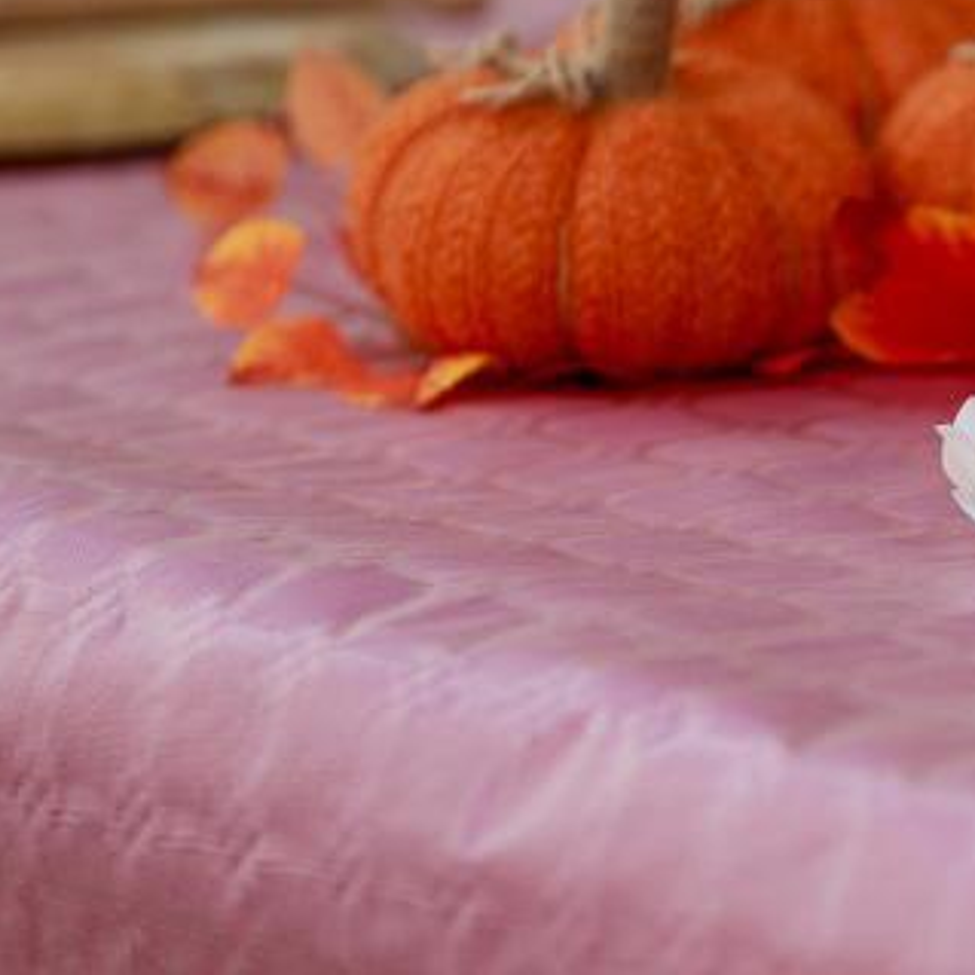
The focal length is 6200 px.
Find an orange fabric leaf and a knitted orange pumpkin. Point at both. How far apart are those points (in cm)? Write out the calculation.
Orange fabric leaf: pixel (346, 365), depth: about 167.5 cm
Knitted orange pumpkin: pixel (606, 203), depth: about 162.9 cm
Difference in the image plane: about 8.7 cm
Depth difference = 167.5 - 162.9 = 4.6 cm
Total distance = sqrt(difference in the image plane^2 + depth difference^2) = sqrt(8.7^2 + 4.6^2) = 9.8 cm
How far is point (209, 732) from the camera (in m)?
1.42
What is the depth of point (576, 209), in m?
1.63
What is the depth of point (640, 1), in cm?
164.1
